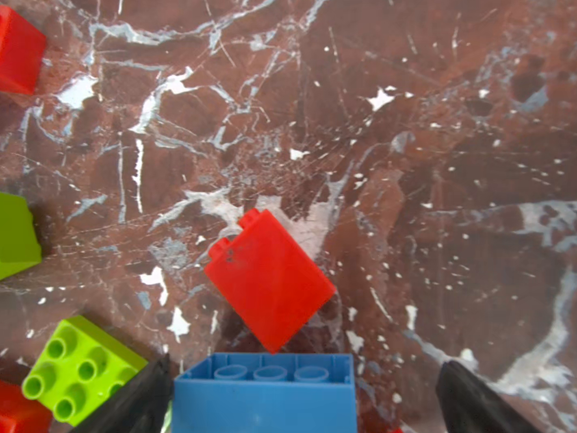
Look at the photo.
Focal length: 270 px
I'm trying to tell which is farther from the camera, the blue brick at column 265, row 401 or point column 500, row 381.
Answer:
I think point column 500, row 381.
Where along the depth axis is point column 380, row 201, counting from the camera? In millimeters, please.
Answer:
Roughly 132 mm from the viewpoint.
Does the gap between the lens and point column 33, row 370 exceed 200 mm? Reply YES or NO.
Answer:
NO
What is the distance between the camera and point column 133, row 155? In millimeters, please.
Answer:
143 mm.
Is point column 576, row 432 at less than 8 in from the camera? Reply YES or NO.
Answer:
YES
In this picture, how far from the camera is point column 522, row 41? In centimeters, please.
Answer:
It's about 13.6 cm away.
